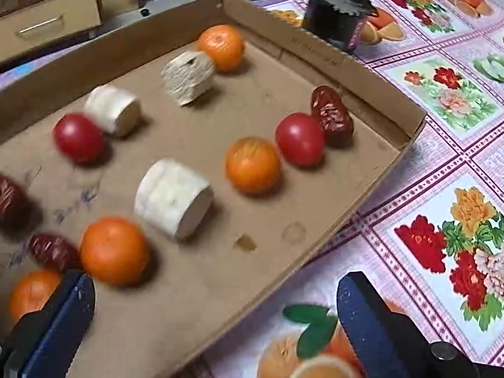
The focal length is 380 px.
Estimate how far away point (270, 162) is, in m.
0.203
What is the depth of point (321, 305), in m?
0.182
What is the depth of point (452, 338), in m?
0.163
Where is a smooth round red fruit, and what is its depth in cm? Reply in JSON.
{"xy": [299, 137], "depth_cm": 21.8}
